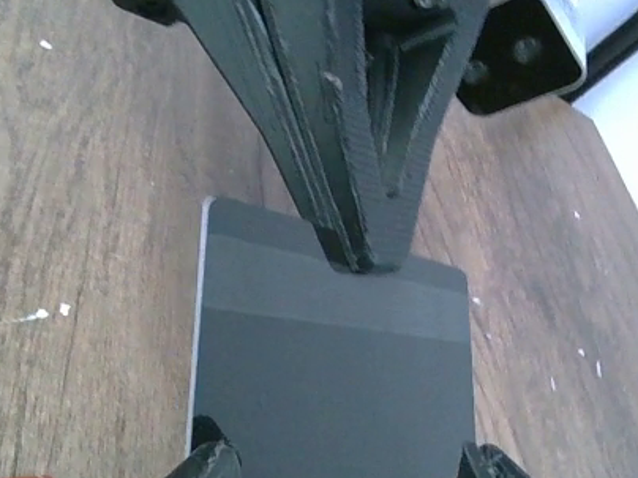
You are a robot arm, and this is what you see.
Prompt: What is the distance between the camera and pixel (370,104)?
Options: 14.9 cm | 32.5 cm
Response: 14.9 cm

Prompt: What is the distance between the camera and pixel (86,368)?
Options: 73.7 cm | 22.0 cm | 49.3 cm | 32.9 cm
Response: 22.0 cm

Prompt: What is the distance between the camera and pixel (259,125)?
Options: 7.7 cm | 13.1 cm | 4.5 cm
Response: 13.1 cm

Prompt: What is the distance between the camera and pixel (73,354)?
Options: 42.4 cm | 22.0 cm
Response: 22.0 cm

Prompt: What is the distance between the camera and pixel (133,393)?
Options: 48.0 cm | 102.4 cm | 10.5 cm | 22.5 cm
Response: 22.5 cm

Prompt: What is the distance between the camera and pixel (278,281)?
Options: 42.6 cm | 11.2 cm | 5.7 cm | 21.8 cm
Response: 11.2 cm

